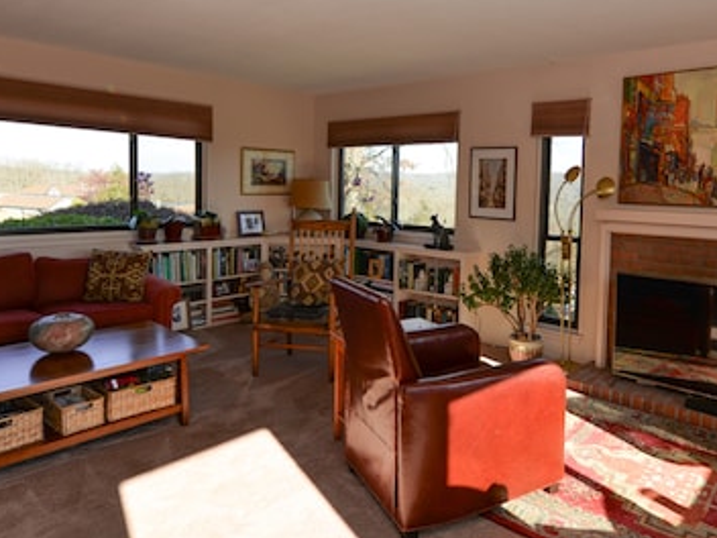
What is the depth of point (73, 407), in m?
3.479
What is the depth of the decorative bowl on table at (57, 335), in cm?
360.5
